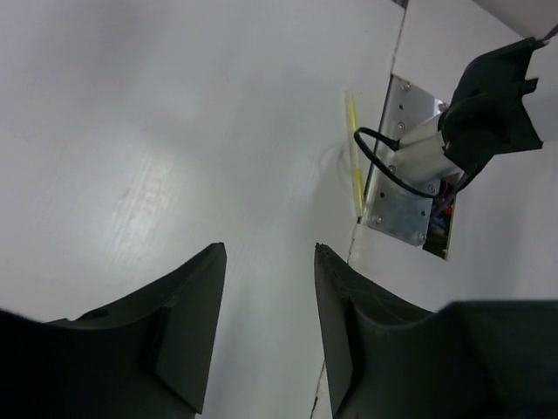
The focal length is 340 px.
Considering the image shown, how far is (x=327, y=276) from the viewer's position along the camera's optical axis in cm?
10.5

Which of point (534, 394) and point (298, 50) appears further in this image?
point (298, 50)

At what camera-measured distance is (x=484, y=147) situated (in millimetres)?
294

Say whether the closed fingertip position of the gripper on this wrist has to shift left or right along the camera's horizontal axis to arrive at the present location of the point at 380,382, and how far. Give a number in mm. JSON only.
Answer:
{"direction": "right", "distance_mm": 24}

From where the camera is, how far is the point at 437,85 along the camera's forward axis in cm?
45.5

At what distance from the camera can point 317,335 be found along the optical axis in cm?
34.0

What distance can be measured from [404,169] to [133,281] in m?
0.30

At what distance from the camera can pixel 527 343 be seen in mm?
31

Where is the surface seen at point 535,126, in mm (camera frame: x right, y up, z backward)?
(193, 64, -257)

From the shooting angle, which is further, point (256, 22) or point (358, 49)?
point (358, 49)

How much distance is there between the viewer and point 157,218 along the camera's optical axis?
30.5 cm

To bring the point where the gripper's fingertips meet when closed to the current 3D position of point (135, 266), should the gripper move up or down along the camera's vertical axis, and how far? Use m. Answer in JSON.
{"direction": "down", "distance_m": 0.030}

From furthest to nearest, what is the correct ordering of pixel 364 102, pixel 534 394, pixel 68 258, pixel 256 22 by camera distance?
pixel 364 102 → pixel 256 22 → pixel 68 258 → pixel 534 394

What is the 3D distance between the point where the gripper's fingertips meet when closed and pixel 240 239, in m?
0.18

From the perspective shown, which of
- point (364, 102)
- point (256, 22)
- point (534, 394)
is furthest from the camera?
point (364, 102)

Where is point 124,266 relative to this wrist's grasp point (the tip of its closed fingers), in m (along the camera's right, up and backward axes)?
(-0.127, -0.030, -0.139)

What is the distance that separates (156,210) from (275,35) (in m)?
0.24

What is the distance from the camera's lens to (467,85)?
29.3cm

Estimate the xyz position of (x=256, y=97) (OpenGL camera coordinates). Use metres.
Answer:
(-0.027, 0.119, -0.361)

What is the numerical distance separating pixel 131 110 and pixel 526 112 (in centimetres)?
32.8

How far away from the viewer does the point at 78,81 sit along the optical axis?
30.1 centimetres

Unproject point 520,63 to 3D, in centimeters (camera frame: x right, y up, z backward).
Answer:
(18.2, 11.2, -25.9)

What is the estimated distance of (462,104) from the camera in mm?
287

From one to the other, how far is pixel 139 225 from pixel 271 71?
214 mm

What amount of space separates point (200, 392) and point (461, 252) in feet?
1.32

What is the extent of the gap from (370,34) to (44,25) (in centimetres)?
35.6

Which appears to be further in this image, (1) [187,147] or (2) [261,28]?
(2) [261,28]
